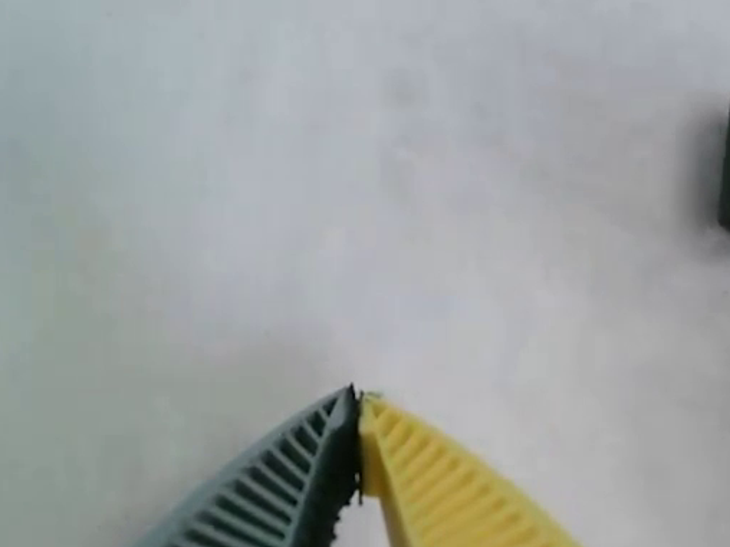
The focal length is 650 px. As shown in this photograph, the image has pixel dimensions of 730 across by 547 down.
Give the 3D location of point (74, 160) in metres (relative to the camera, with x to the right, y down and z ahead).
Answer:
(-0.087, -0.034, 0.202)

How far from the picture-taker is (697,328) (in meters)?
0.168

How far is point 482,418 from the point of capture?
0.553 ft

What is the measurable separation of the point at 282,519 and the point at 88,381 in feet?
0.343

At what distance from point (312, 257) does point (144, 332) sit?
0.051m

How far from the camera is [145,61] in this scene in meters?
0.212

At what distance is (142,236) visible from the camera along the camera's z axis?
19.3 cm

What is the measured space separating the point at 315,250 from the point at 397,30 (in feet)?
0.248

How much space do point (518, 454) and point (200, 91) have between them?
0.473ft

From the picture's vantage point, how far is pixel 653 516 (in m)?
0.156

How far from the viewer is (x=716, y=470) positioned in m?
0.157

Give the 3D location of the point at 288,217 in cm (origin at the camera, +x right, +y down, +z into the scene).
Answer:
(-2.3, -1.6, 19.4)

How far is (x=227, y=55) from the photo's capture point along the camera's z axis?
211mm

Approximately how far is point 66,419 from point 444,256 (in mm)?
112

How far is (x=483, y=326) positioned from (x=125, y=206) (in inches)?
4.33

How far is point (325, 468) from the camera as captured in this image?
109mm

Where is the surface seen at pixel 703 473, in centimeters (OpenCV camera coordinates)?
(8.5, 5.0, 15.7)

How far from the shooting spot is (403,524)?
3.78 inches
